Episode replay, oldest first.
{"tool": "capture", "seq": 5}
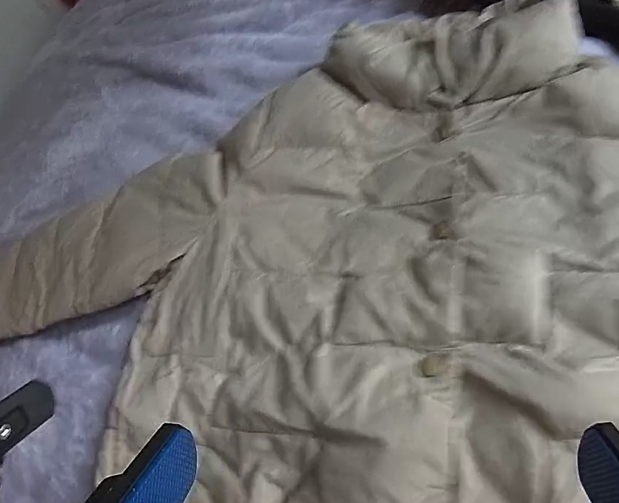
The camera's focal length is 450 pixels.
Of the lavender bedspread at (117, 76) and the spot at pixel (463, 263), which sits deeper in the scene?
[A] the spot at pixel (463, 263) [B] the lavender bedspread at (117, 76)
[B] the lavender bedspread at (117, 76)
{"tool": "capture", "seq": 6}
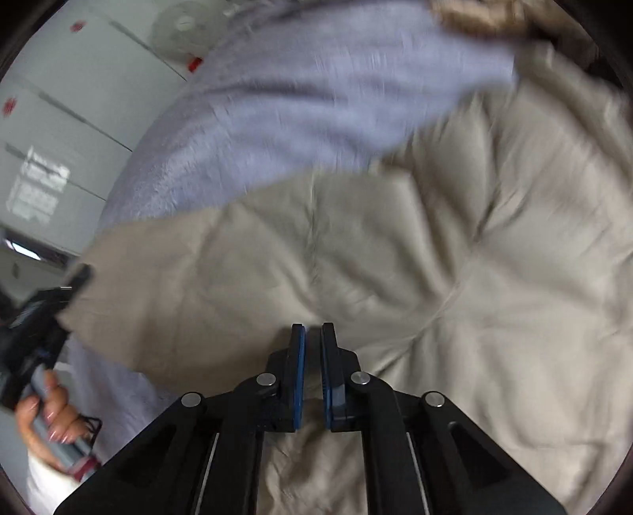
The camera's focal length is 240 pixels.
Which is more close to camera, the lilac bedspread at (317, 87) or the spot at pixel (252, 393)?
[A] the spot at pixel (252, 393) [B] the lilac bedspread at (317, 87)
[A] the spot at pixel (252, 393)
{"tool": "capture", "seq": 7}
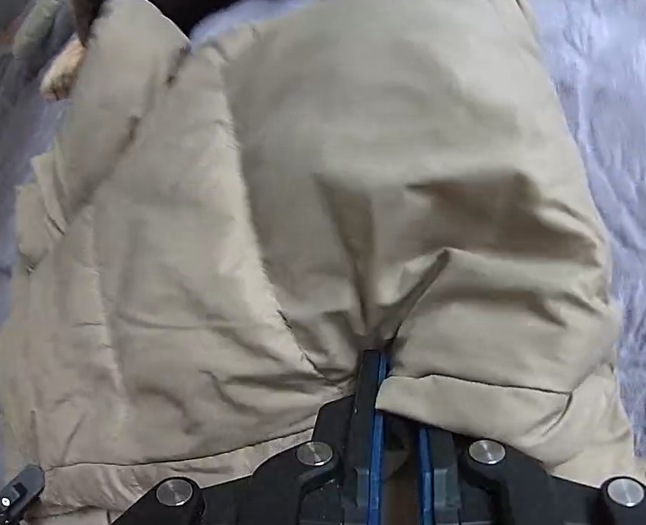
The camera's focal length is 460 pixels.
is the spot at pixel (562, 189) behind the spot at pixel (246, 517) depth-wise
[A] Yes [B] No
[A] Yes
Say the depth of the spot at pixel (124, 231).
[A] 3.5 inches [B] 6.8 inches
[B] 6.8 inches
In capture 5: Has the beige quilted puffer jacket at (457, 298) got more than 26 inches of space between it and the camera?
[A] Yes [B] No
[B] No
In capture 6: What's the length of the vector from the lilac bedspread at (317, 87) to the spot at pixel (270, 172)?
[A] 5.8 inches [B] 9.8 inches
[A] 5.8 inches
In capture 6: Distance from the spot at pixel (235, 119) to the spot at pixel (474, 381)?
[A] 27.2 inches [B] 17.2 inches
[B] 17.2 inches
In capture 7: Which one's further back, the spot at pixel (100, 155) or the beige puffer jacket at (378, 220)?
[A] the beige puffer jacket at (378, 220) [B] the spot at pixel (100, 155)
[B] the spot at pixel (100, 155)
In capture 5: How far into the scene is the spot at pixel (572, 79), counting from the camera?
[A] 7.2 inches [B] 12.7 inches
[B] 12.7 inches
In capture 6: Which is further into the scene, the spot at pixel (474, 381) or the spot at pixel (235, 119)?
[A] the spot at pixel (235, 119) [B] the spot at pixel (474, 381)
[A] the spot at pixel (235, 119)
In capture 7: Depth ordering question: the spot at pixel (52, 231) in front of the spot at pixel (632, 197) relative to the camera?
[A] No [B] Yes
[A] No
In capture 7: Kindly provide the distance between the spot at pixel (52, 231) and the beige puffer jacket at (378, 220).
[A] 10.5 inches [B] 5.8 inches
[A] 10.5 inches
